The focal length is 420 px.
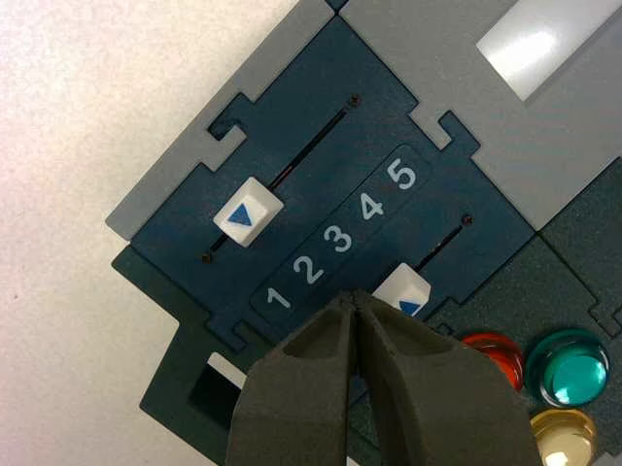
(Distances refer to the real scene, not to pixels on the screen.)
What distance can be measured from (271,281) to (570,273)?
10.8cm

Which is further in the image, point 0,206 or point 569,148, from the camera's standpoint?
point 0,206

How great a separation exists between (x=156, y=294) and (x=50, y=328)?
5.55 inches

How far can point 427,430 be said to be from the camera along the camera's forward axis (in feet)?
0.23

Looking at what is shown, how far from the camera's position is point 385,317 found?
11.3 centimetres

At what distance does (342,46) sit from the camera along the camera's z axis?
0.13m

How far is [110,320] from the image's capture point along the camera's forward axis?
0.24 m

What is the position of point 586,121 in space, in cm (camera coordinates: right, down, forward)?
(9.2, -3.7, 13.7)

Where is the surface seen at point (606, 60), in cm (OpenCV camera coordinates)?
(9.6, -5.6, 13.3)

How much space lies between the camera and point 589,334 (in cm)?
15.3

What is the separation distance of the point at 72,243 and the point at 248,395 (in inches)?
7.86

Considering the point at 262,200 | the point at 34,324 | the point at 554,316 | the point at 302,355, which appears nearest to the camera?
the point at 302,355

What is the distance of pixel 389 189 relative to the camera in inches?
5.51

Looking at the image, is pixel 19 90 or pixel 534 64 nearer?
pixel 534 64

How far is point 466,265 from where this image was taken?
0.15 metres

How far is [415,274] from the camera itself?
144mm

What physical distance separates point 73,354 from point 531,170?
256 mm

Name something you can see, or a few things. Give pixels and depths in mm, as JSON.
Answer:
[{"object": "bottom slider", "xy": [403, 292], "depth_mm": 141}]
